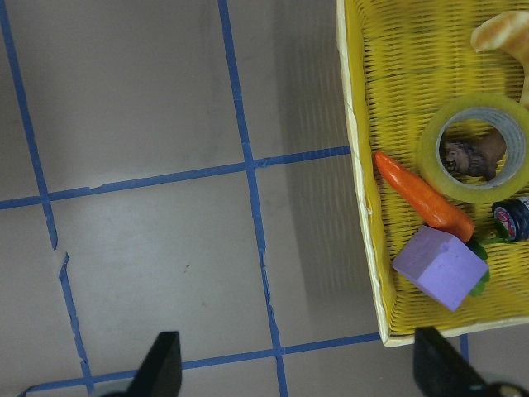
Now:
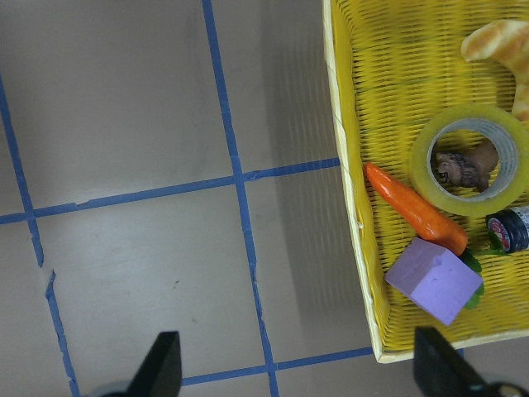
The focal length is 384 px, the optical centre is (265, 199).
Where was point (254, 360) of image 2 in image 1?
[262, 343]
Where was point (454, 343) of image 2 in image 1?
[458, 330]
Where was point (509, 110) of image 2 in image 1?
[517, 100]
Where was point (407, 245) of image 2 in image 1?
[414, 232]
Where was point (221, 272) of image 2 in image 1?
[230, 257]
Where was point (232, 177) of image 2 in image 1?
[243, 164]
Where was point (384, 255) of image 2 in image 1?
[391, 243]
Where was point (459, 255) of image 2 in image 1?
[466, 242]
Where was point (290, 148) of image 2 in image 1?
[300, 136]
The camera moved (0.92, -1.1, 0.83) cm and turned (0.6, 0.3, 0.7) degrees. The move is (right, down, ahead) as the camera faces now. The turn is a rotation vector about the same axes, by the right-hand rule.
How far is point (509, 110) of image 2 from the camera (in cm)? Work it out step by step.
Same point in image 1: (517, 100)
Lens distortion: small
With the camera's turn undone = (517, 100) rotated by (-0.6, -0.3, -0.7) degrees = (512, 102)
Disparity in y = 102 - 110 = -8 px, too small to triangulate
Depth ~ 42.8 cm
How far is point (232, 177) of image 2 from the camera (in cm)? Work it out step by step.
Same point in image 1: (243, 164)
Lens distortion: small
With the camera's turn undone = (243, 164) rotated by (-0.6, -0.3, -0.7) degrees = (241, 168)
Disparity in x = 241 - 232 = 9 px, too small to triangulate
Depth ~ 43.7 cm
